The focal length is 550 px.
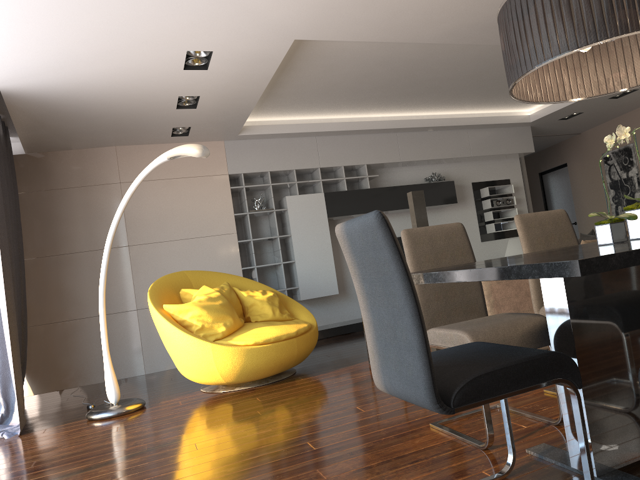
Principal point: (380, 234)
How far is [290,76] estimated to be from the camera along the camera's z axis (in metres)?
5.24

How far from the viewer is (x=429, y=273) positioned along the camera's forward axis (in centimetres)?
195

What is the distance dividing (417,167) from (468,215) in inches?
42.1

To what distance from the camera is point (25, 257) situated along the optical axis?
5702mm

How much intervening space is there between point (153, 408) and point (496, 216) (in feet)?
19.5

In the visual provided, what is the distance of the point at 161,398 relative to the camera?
14.5 feet

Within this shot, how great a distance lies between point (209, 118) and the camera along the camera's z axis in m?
5.54

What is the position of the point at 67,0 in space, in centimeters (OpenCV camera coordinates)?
(-172, -129, 303)

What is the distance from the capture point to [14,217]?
17.1 feet

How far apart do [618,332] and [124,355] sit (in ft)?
17.7

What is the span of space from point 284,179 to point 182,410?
3.79 meters

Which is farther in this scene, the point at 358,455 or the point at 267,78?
the point at 267,78

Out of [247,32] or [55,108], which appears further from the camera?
[55,108]

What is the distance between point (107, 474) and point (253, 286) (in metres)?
2.73

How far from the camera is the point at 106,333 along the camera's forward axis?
4.17 m

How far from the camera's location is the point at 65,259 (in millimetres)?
5794

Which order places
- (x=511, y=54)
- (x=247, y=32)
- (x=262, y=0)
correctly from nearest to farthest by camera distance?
1. (x=511, y=54)
2. (x=262, y=0)
3. (x=247, y=32)

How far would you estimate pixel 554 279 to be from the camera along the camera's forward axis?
1886mm

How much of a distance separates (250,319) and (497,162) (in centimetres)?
506

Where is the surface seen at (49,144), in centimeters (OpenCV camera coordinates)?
(-337, -92, 560)

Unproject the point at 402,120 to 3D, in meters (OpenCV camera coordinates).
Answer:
(0.29, -1.50, 7.22)

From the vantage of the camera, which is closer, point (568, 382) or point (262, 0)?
point (568, 382)

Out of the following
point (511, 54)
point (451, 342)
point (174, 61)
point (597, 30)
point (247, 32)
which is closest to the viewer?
point (597, 30)
